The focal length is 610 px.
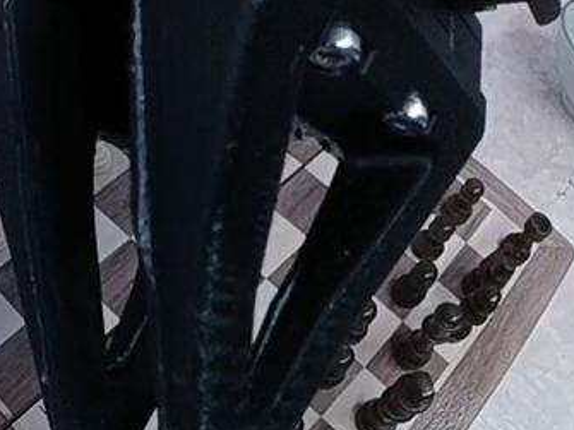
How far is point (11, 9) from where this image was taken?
0.266 feet

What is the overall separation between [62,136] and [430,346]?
0.206 m

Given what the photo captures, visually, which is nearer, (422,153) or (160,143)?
(160,143)

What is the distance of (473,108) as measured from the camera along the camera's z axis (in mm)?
92

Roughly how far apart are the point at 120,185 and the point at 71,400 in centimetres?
21.1

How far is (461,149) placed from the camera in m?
0.094

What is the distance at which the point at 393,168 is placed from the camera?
9.3cm

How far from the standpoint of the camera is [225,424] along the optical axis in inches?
2.96

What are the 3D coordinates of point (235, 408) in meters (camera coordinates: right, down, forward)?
(-0.006, 0.025, 0.076)

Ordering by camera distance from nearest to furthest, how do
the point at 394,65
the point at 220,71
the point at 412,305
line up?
the point at 220,71 → the point at 394,65 → the point at 412,305

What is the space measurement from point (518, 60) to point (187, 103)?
0.440 m

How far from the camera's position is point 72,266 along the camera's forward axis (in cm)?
8.5

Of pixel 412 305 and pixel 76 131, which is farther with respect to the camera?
pixel 412 305

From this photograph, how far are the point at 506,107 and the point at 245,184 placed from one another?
38.7cm

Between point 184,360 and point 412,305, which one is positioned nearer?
point 184,360

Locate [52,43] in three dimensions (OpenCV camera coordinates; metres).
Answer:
(-0.035, -0.027, 0.084)

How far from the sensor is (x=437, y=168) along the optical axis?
3.62 inches

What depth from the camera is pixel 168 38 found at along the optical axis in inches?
2.49

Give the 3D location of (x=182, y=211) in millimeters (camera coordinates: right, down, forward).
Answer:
(-11, 0, 65)

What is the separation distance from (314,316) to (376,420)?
0.543ft

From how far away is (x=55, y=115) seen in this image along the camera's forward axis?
8.4cm

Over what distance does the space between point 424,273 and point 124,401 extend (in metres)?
0.197

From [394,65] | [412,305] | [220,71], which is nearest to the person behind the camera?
[220,71]
